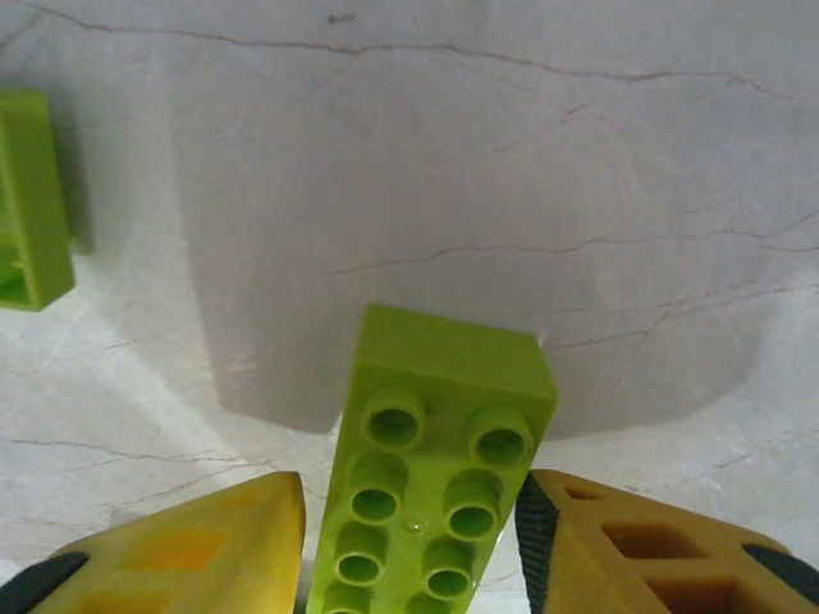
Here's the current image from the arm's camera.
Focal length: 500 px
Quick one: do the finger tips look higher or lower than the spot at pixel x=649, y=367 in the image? Lower
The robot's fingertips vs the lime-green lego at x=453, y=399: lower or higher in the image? Lower
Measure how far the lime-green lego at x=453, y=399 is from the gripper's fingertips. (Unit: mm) Roughly 29 mm
